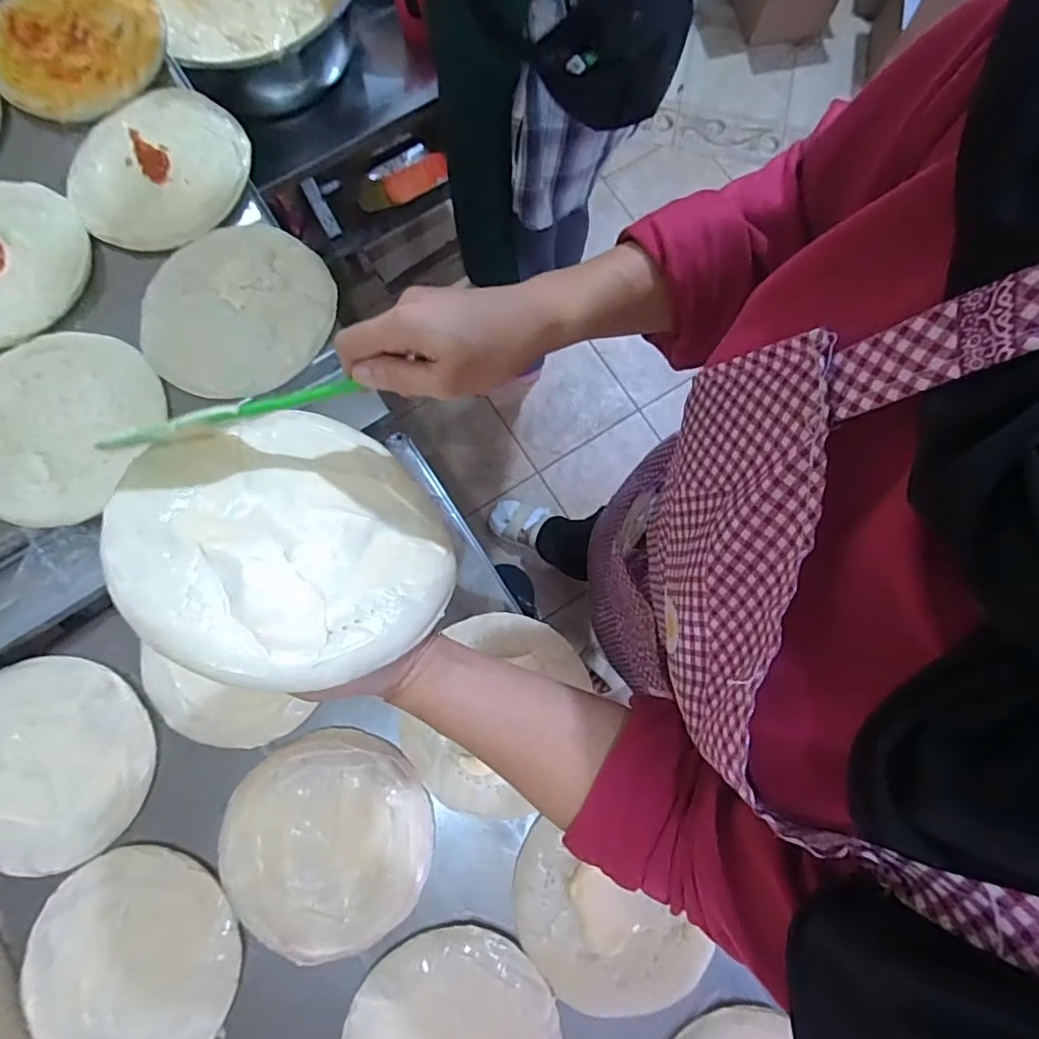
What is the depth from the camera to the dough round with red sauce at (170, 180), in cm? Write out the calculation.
Edge pixels: (68, 171), (250, 171)
Physical size across the view ~ 20.4 cm
Size in pixels = 250 - 68 = 182 px
Focal length ~ 580 px
Distance = focal length * physical size / size in pixels = 580 * 20.4 / 182 = 65.0 cm
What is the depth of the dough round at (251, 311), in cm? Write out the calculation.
Edge pixels: (140, 309), (338, 308)
Physical size across the view ~ 20.7 cm
Size in pixels = sqrt((338 - 140)**2 + (309 - 308)**2) = 198 px
Distance = focal length * physical size / size in pixels = 580 * 20.7 / 198 = 60.6 cm
